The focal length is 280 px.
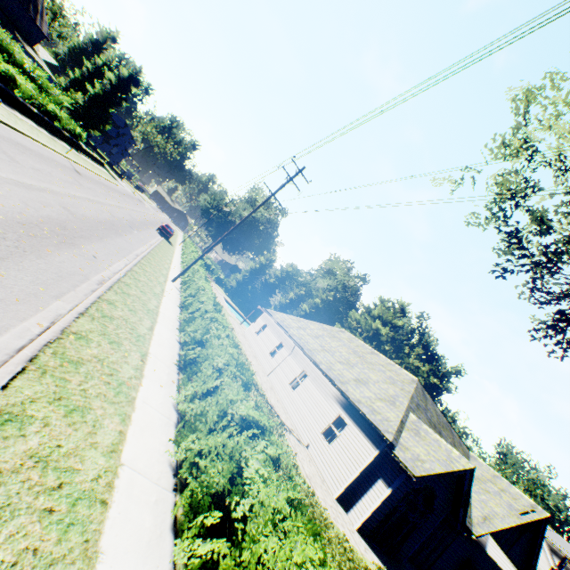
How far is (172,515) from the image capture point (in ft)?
14.0

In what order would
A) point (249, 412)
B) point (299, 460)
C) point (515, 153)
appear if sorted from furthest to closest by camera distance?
point (299, 460) → point (515, 153) → point (249, 412)

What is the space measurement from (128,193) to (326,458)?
4577cm

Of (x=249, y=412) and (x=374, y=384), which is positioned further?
(x=374, y=384)

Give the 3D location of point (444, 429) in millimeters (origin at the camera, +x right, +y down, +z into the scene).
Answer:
(11315, 10244, 20172)

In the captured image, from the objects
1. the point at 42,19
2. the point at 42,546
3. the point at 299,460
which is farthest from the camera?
the point at 42,19

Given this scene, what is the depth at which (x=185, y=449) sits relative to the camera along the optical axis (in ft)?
18.9

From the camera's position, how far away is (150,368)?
738 cm

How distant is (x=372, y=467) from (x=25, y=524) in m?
13.2

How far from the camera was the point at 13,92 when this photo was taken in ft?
62.2

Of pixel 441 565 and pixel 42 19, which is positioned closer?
pixel 441 565

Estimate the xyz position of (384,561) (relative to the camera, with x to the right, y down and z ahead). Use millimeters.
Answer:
(4002, 11143, 11484)

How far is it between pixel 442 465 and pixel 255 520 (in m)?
11.9

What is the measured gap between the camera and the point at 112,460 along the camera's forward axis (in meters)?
4.27

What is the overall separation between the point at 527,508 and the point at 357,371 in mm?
14014

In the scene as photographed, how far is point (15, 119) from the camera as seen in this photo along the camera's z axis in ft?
54.7

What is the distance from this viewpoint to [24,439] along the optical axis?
344 centimetres

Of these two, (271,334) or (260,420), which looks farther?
(271,334)

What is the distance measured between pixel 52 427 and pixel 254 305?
51.2m

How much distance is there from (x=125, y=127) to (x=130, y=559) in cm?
9554

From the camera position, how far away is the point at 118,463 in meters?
4.30

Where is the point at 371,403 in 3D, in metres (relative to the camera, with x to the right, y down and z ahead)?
(4.69, 6.38, 15.40)

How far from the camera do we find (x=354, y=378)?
17953mm
